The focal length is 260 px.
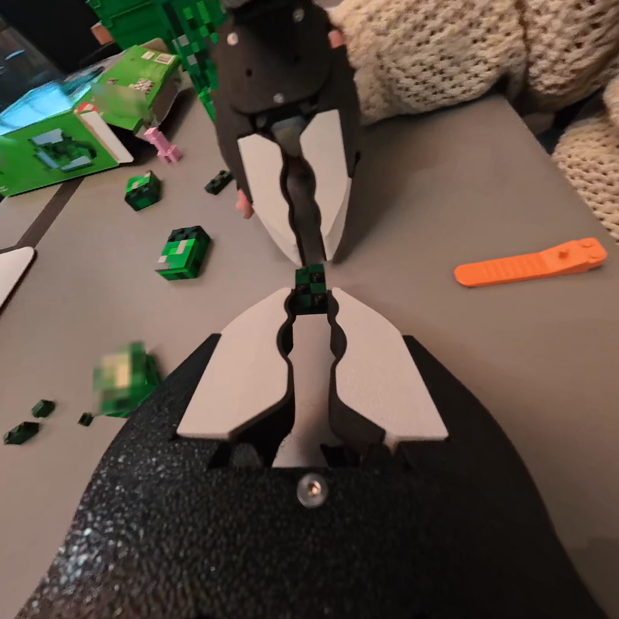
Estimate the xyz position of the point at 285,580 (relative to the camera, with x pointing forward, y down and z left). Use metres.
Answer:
(0.039, 0.041, 0.004)

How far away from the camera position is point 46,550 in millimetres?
152

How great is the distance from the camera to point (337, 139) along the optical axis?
165 millimetres

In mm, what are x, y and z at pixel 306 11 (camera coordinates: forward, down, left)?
(149, -171, 2)

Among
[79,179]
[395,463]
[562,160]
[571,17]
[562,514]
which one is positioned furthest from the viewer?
[79,179]

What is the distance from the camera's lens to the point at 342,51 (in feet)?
0.508

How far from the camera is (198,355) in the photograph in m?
0.085

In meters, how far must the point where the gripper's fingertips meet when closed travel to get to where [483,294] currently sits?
0.107

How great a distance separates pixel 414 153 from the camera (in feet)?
0.783

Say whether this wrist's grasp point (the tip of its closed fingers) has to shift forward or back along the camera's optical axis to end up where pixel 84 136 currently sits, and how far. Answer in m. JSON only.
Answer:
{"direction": "forward", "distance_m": 0.216}

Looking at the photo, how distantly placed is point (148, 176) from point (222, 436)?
369mm

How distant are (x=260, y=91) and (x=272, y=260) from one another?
0.111 meters

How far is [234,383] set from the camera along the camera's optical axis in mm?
76

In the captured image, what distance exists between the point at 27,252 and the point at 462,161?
0.505 m

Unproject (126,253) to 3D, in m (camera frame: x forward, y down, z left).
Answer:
(0.282, -0.061, 0.199)

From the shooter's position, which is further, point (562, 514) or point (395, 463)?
point (562, 514)

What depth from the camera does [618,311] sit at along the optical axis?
0.135 m

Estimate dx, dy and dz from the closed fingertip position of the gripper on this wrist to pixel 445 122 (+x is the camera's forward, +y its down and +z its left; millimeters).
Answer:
(104, -170, -130)

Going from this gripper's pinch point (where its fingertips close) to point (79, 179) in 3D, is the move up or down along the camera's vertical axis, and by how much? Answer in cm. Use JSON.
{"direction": "up", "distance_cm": 20.0}

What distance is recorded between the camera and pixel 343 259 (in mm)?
201

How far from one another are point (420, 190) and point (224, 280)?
0.180m

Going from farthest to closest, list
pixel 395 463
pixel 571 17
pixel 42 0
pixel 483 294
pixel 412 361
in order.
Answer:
pixel 42 0 > pixel 571 17 > pixel 483 294 > pixel 412 361 > pixel 395 463

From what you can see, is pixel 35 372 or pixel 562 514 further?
pixel 35 372

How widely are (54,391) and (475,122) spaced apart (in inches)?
16.91

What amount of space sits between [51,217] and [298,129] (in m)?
0.415

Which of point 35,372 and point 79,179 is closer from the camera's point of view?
point 35,372

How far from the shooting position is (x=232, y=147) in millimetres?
174
